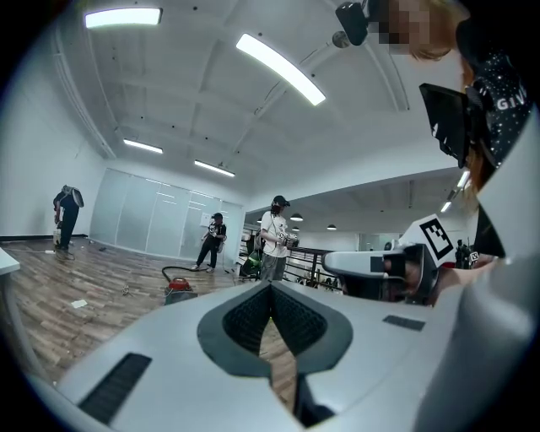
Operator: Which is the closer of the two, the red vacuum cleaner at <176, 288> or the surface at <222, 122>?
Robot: the red vacuum cleaner at <176, 288>
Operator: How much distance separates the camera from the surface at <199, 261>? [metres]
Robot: 3.388 metres
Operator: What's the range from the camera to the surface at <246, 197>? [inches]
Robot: 215.6 inches
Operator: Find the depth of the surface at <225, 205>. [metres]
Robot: 4.925 metres
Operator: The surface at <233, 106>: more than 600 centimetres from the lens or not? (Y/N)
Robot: N
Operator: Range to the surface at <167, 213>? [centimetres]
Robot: 365.8 centimetres
